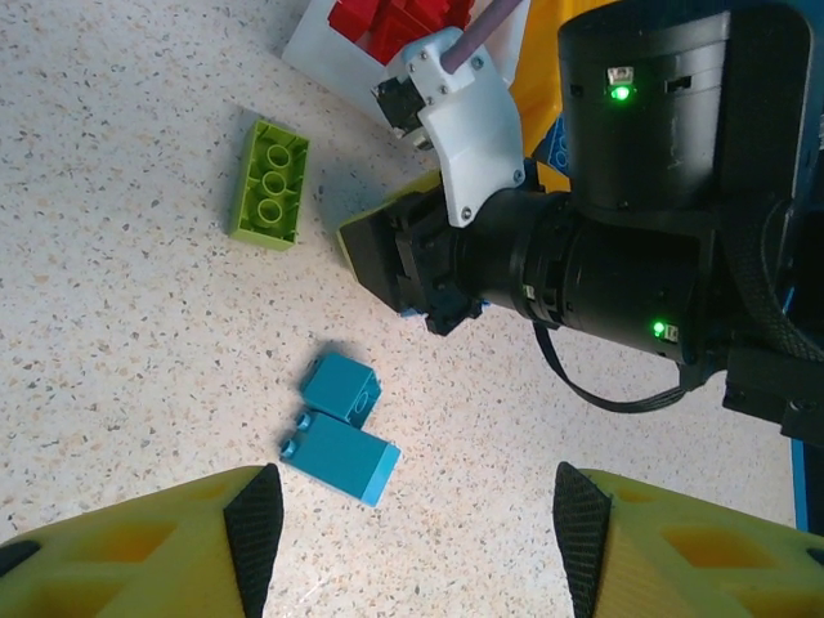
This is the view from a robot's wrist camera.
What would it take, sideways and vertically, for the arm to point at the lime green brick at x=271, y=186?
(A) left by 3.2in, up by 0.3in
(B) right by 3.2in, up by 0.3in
A
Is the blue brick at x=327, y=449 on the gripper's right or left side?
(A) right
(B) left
B
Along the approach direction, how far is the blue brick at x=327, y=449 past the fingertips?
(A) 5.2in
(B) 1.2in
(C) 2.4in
A
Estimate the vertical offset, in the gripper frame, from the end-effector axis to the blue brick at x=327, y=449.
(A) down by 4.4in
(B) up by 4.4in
A
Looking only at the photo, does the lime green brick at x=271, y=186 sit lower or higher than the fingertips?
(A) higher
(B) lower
A
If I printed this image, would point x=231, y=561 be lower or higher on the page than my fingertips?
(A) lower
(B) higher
A
